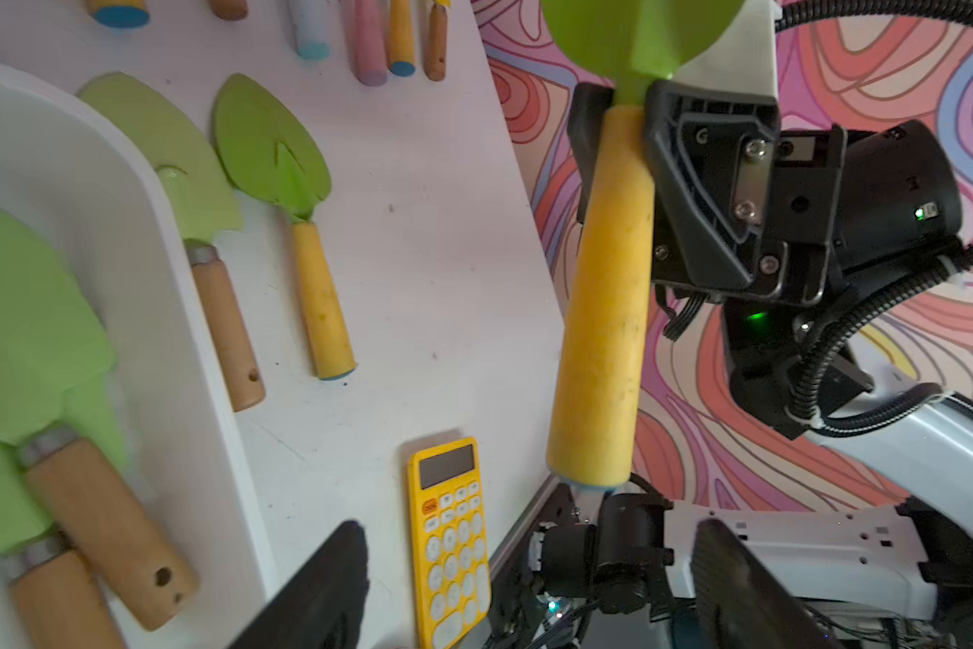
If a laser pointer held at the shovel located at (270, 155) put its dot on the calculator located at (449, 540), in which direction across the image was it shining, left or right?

right

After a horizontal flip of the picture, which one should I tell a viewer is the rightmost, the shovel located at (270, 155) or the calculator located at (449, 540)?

the shovel

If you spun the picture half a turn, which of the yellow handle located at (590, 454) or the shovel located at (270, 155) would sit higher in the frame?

the yellow handle

